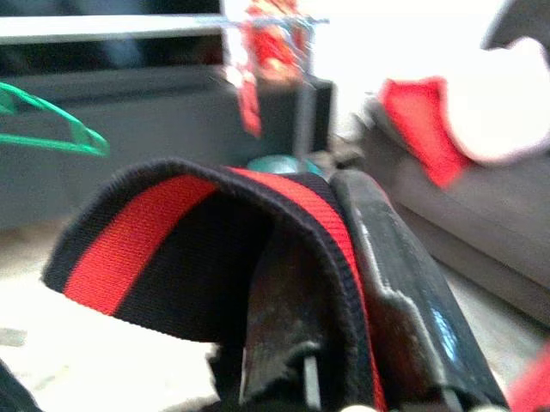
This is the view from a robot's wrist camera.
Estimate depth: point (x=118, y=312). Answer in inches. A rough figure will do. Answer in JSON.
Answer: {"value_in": 3}
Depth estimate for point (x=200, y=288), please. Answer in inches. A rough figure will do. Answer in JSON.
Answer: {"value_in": 3}
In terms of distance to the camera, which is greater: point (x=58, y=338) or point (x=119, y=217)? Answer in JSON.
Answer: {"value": "point (x=58, y=338)"}
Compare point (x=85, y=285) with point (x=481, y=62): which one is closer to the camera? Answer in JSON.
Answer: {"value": "point (x=85, y=285)"}
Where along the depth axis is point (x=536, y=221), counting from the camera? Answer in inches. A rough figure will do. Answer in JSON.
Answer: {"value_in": 34}
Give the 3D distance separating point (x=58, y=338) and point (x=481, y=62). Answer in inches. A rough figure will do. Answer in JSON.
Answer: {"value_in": 54}
